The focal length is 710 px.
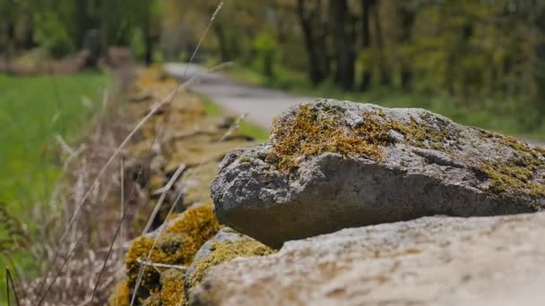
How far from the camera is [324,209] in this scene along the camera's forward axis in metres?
2.00

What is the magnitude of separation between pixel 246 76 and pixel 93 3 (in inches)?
1331

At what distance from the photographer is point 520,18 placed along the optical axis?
57.7 ft

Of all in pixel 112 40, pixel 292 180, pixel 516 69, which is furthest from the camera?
pixel 516 69

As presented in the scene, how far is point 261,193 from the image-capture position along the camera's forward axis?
80.2 inches

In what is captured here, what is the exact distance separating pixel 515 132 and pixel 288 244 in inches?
539

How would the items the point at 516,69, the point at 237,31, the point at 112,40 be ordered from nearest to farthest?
the point at 112,40
the point at 516,69
the point at 237,31

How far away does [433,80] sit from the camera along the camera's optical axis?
23.7 metres

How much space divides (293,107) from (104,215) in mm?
3142

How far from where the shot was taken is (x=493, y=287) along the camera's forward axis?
121 cm

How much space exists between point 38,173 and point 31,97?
12.7 meters

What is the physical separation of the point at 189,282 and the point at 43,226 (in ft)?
6.16

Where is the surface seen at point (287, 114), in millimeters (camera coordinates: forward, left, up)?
(2193, -46, 118)

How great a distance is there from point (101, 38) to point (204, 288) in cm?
572

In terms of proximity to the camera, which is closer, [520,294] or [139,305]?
[520,294]

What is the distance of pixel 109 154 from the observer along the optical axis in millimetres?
5324

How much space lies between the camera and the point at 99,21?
651cm

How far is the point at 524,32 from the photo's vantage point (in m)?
16.7

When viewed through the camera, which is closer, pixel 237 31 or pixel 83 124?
pixel 83 124

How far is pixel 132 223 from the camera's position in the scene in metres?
4.68

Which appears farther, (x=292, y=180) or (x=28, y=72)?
(x=28, y=72)

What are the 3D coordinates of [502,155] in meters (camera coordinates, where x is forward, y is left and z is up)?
(2.21, -0.72, -0.01)

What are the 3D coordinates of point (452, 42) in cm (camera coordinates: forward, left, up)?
(2119, -537, 331)
